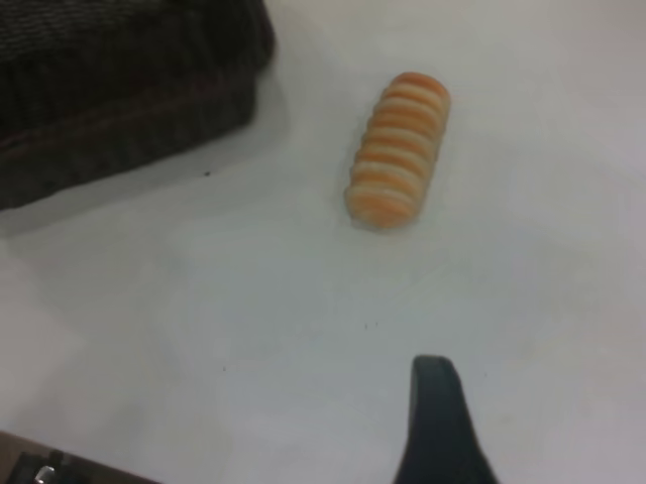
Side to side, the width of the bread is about 6.3 centimeters.
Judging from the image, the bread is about 13.5 centimeters long.
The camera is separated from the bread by 48.6 centimeters.
